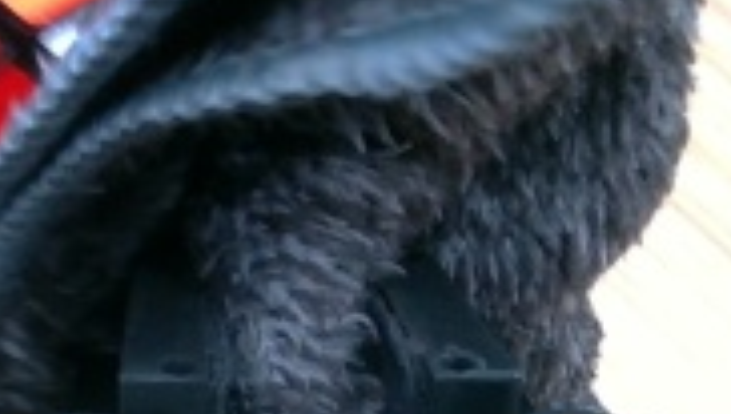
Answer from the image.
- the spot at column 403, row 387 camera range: 77 millimeters
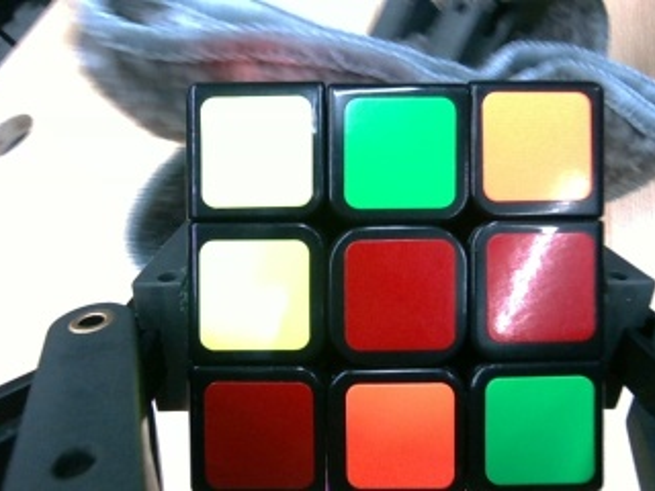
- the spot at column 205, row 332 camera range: 76 millimeters
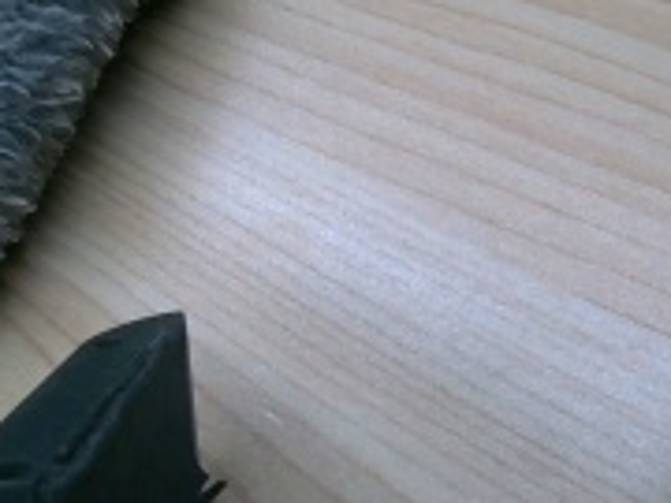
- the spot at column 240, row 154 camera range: 151 millimeters
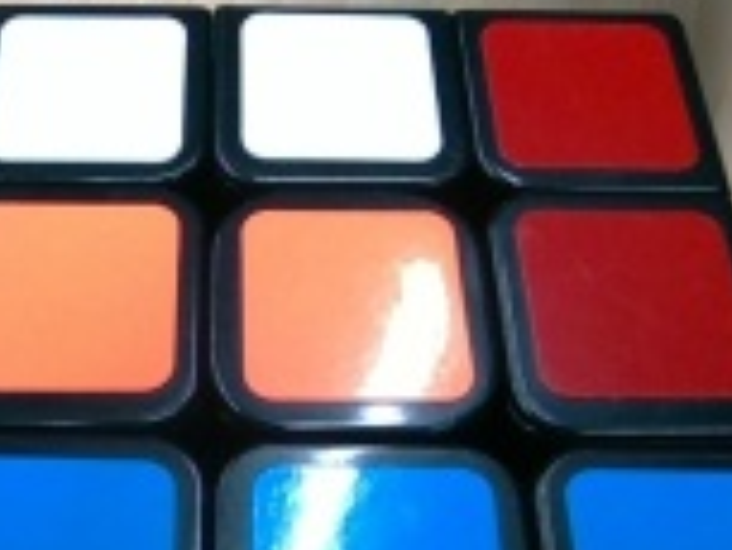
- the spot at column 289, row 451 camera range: 74 millimeters
